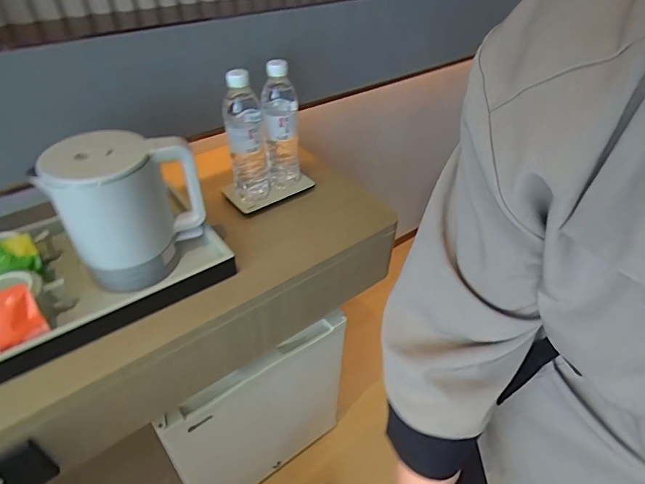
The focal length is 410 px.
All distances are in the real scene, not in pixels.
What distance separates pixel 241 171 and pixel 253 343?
0.303 meters

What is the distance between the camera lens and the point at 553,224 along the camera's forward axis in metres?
0.222

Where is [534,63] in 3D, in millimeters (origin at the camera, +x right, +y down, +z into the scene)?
(107, -90, 208)

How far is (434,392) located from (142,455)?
0.972 metres

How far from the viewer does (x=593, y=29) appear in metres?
0.187

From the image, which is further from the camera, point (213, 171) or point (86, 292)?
point (213, 171)

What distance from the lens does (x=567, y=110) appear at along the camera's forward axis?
19.5cm

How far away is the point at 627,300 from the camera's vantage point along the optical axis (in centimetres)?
22.1

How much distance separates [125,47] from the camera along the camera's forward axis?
0.617 metres

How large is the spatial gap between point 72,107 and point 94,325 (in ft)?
1.354

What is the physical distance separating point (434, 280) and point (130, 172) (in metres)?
0.371

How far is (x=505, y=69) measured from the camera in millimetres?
223

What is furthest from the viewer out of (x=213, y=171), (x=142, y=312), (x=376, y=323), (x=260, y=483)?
(x=376, y=323)

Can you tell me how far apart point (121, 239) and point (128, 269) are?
52 millimetres

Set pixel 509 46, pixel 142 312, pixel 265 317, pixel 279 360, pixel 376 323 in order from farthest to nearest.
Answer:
pixel 376 323
pixel 279 360
pixel 265 317
pixel 142 312
pixel 509 46

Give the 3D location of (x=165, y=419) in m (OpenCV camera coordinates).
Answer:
(-0.250, 0.284, 0.659)

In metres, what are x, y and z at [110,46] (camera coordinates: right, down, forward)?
(-0.309, -0.285, 0.601)

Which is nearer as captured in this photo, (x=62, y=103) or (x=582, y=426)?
(x=582, y=426)

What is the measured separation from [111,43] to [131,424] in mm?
547

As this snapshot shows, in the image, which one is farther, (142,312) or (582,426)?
(142,312)

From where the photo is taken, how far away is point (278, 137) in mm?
721

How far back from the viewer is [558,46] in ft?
0.652

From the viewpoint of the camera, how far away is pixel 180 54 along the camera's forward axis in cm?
70.8
